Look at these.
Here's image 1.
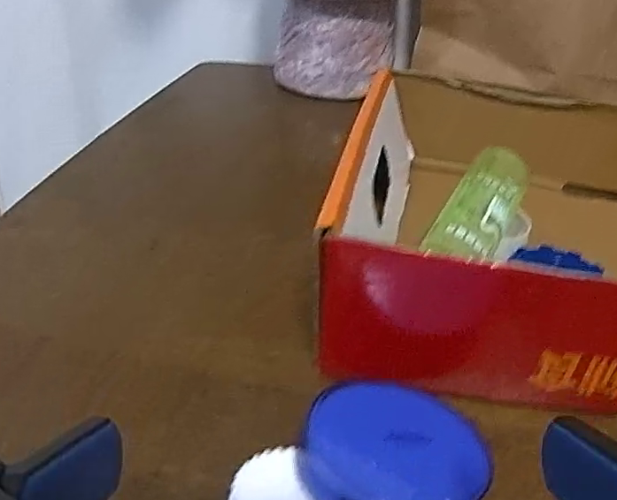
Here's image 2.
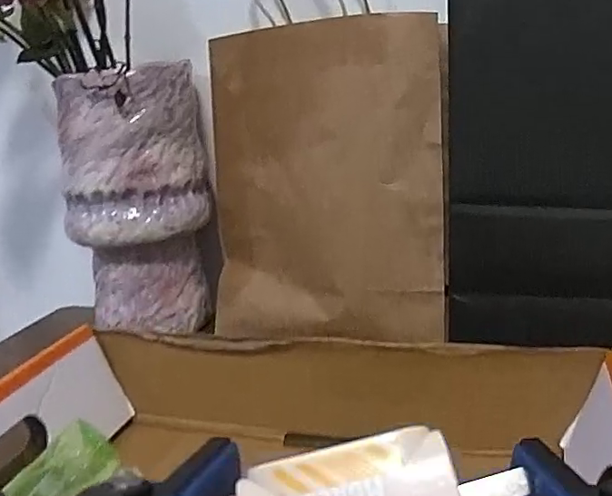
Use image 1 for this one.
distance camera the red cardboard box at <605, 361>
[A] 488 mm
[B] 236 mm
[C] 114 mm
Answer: [B] 236 mm
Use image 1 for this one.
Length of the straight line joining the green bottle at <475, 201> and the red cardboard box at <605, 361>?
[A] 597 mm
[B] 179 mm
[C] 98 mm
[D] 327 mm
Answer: [C] 98 mm
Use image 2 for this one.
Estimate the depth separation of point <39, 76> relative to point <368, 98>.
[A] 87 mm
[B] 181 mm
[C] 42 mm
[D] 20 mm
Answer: [B] 181 mm
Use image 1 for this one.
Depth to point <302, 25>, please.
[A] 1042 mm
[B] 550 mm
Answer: [B] 550 mm
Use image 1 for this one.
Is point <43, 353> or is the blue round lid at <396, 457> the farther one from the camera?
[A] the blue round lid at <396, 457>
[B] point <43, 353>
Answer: [B] point <43, 353>
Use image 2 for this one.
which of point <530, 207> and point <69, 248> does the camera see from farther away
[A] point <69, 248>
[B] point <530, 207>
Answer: [A] point <69, 248>
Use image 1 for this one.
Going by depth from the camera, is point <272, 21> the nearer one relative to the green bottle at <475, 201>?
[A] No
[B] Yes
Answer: [A] No
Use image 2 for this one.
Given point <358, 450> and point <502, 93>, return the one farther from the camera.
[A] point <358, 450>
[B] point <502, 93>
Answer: [B] point <502, 93>
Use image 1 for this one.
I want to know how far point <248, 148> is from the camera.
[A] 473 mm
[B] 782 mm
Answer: [A] 473 mm
